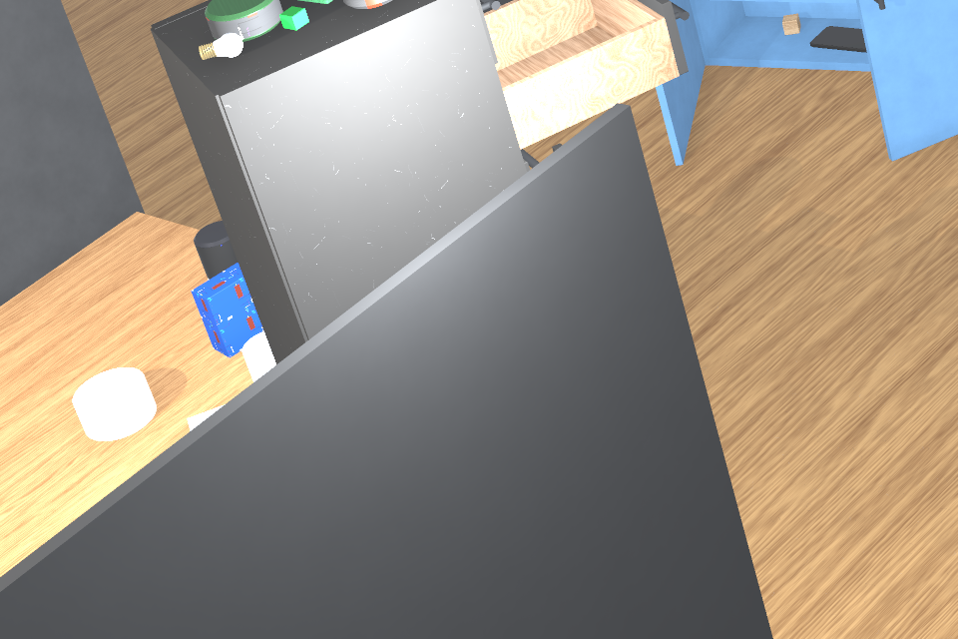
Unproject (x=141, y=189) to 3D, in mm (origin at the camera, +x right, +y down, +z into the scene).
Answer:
(-730, -281, 5344)

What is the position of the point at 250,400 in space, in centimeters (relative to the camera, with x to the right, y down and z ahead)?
(-23.4, 8.4, 254.1)

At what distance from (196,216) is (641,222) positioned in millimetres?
2389

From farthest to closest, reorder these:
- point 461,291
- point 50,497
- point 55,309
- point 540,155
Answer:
point 540,155 → point 55,309 → point 50,497 → point 461,291

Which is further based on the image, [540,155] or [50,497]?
[540,155]

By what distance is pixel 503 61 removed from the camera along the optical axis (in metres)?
3.066

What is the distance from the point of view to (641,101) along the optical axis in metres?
5.061

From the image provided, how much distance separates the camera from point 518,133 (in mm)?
2874

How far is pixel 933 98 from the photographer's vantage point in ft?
14.938

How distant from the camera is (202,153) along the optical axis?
9.649 ft

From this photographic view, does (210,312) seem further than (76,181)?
No

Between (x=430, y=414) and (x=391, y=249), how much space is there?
0.220 m

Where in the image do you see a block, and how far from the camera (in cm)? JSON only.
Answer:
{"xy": [293, 18], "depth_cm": 276.4}

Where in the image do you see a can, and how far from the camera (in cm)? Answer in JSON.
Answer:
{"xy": [242, 17], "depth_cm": 276.5}

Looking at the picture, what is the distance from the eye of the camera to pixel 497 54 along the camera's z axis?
3.058m

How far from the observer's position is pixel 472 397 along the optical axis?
9.094 ft

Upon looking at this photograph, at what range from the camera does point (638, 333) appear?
2.950 metres

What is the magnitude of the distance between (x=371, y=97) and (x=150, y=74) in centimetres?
318.1

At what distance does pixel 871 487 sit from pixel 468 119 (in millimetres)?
1256
